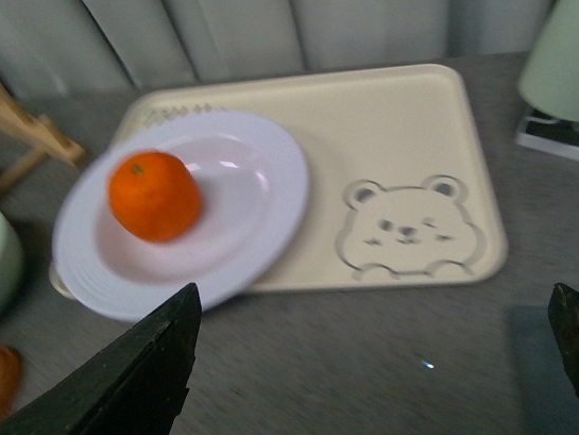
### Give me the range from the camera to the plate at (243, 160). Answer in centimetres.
42.8 cm

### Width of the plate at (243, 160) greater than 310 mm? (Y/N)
N

